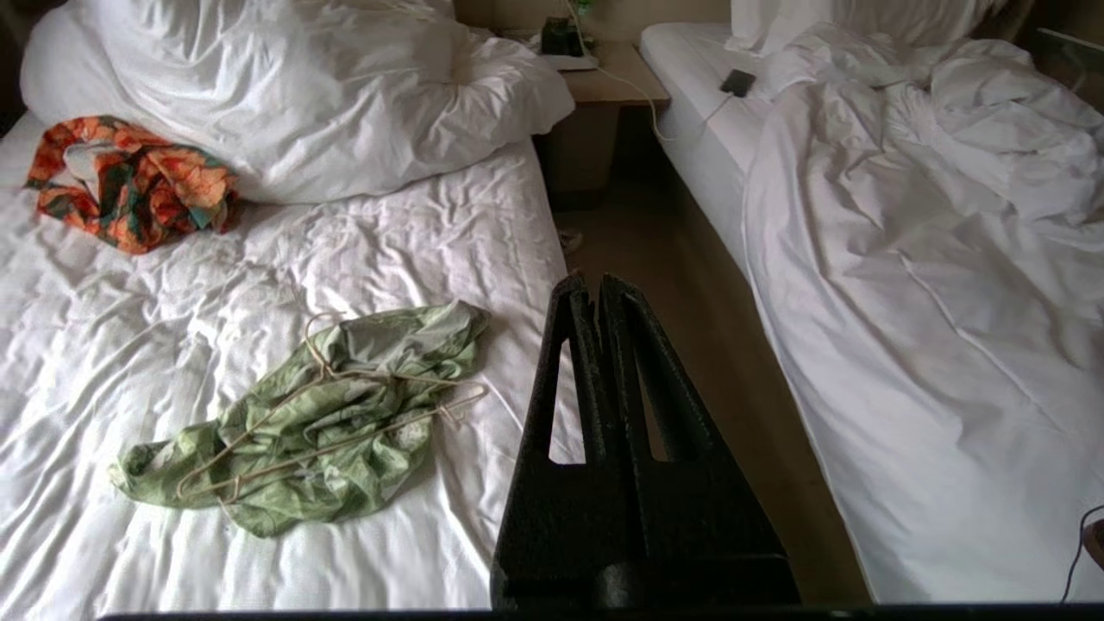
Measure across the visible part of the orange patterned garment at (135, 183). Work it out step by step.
True span ≈ 23.5 cm
Endpoints: (111, 246), (155, 133)
Span in pixels = √((155 - 111)² + (246 - 133)²) = 121 px
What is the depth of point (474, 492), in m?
0.73
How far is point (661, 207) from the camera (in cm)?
222.2
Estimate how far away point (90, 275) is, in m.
0.96
